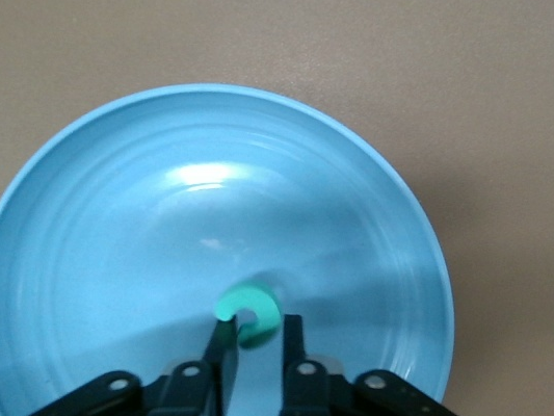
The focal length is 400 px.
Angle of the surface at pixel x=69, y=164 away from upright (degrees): 42
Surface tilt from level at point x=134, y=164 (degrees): 17
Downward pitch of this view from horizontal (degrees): 82
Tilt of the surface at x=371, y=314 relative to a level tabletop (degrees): 12
